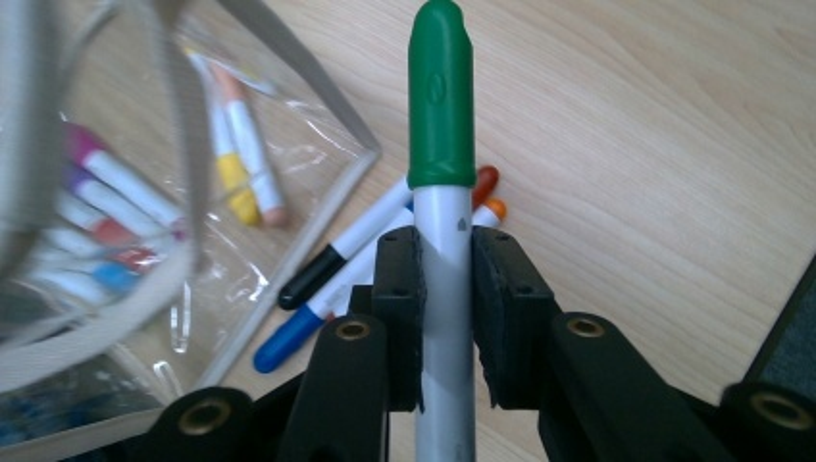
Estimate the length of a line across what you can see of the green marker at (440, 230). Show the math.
Real size ≈ 1.3 cm
Opposite edges: (418, 230), (470, 230)
Size in the image = 470 - 418 = 52 px
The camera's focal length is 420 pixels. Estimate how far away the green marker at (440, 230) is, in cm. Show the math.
Distance = focal length · real size / size in the image = 420 · 1.3 / 52 = 10.5 cm
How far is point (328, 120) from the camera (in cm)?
27.9
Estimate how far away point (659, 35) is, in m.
0.27
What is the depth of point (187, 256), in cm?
12.1
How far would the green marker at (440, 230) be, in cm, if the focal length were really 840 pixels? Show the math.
Distance = focal length · real size / size in the image = 840 · 1.3 / 52 = 21.0 cm
